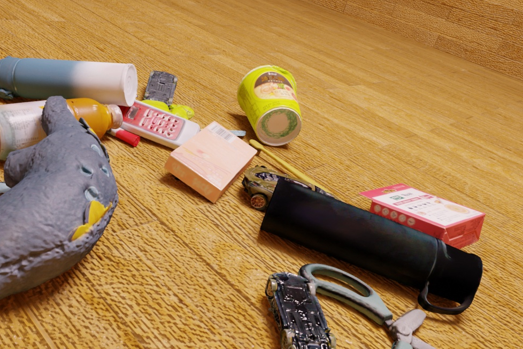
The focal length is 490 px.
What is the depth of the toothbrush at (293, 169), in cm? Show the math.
Edge pixels: (249, 140), (325, 192)
Physical size across the line of sight ≈ 14.0 cm
Apparent size = sqrt((325 - 249)^2 + (192 - 140)^2) = 92 px
Distance from the camera = focal length * physical size / apparent size = 490 * 14.0 / 92 = 74.6 cm
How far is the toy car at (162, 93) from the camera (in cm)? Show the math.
Edge pixels: (165, 72), (155, 106)
Physical size across the line of sight ≈ 6.6 cm
Apparent size = sqrt((165 - 155)^2 + (106 - 72)^2) = 35 px
Distance from the camera = focal length * physical size / apparent size = 490 * 6.6 / 35 = 92.4 cm
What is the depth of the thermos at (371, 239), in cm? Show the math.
Edge pixels: (269, 205), (475, 293)
Physical size across the line of sight ≈ 26.1 cm
Apparent size = sqrt((475 - 269)^2 + (293 - 205)^2) = 224 px
Distance from the camera = focal length * physical size / apparent size = 490 * 26.1 / 224 = 57.1 cm
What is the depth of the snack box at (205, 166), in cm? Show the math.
Edge pixels: (180, 145), (233, 182)
Physical size across the line of sight ≈ 9.2 cm
Apparent size = sqrt((233 - 180)^2 + (182 - 145)^2) = 65 px
Distance from the camera = focal length * physical size / apparent size = 490 * 9.2 / 65 = 69.4 cm
